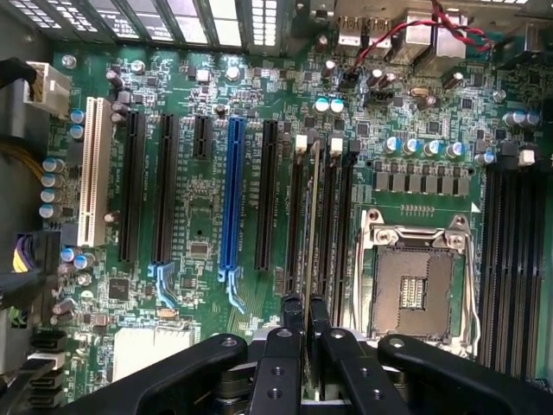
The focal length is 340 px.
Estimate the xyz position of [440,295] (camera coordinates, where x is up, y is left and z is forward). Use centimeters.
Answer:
(-5.3, -10.4, 21.4)

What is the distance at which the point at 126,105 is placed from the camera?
0.208m

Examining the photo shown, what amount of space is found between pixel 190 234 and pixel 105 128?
8.0 cm

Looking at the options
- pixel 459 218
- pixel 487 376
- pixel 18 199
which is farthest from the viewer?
pixel 459 218

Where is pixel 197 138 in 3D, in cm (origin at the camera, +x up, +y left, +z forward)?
(4.3, 4.6, 20.0)

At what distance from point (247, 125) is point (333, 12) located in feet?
0.261

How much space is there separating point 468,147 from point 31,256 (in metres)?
0.263

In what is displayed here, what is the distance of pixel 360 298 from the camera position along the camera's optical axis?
0.691 feet

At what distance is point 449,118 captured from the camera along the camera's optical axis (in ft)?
0.711

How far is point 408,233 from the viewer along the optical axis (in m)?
0.213

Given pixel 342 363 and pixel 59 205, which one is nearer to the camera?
pixel 342 363

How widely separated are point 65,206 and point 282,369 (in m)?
0.183

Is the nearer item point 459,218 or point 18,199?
point 18,199

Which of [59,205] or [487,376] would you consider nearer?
[487,376]

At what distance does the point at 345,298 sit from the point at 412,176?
8.6 cm

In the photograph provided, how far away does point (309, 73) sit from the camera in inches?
8.39

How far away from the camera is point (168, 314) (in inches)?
8.20

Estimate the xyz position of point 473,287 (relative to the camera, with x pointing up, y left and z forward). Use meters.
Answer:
(-0.049, -0.126, 0.215)

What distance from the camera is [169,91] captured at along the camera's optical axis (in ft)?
0.690

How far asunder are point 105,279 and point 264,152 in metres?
0.125

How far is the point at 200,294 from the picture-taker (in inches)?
8.29

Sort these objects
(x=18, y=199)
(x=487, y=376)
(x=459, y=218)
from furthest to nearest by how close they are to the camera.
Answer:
(x=459, y=218)
(x=18, y=199)
(x=487, y=376)

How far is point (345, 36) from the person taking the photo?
0.651 ft
